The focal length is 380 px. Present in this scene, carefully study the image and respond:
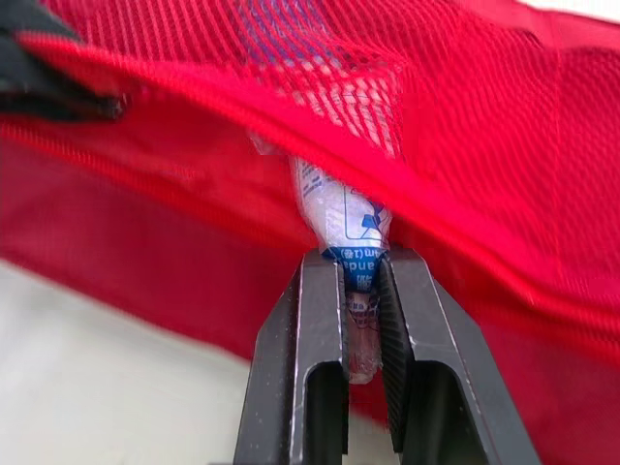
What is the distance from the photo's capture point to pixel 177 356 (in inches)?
4.28

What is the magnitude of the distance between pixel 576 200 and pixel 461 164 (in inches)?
1.33

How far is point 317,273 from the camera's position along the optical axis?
74mm

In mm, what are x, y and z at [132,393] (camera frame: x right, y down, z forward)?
(-50, 45, 106)

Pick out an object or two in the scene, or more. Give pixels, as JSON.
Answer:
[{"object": "small clear tube", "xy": [348, 214]}]

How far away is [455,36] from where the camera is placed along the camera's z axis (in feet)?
0.421

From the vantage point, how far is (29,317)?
4.42 inches

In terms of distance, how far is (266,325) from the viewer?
6.7 centimetres

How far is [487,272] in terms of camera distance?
0.091 metres

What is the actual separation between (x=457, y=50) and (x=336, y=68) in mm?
53

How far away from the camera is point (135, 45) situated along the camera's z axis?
0.107 meters

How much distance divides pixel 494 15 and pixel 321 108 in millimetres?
98

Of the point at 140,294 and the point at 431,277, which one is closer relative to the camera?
the point at 431,277

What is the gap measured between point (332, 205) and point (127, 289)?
2.82 inches

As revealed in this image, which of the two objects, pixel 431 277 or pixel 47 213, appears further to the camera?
pixel 47 213

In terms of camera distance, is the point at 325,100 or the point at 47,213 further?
the point at 47,213

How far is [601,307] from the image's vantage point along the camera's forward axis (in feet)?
0.294

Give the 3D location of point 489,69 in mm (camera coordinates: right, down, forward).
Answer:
(61, -56, 128)
